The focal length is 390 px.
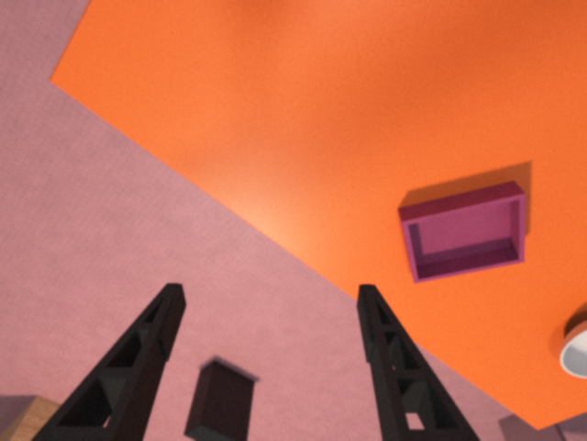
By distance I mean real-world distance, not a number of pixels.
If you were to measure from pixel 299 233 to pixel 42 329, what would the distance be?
1578mm

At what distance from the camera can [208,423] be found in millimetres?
1441

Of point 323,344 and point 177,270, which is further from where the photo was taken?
point 323,344

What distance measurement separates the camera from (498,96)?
33.6 centimetres

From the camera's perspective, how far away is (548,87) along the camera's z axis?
330 millimetres

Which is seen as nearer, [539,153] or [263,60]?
[263,60]

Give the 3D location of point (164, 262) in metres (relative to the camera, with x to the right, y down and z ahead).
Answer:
(-0.441, 0.143, 1.334)

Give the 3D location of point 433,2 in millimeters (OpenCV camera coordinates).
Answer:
(107, -166, 297)

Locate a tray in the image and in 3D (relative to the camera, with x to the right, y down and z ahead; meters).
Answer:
[465,231], at (0.183, 0.012, 0.415)

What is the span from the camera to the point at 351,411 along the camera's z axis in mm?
1830

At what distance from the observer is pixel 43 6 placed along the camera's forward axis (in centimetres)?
89.6

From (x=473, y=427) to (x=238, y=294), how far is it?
1372 millimetres

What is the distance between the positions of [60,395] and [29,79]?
59.70 inches

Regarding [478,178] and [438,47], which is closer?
[438,47]

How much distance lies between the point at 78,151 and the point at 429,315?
104.0 cm

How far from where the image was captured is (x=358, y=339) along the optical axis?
5.024ft

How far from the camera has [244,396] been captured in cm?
162.5

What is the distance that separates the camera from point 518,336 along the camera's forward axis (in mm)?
512
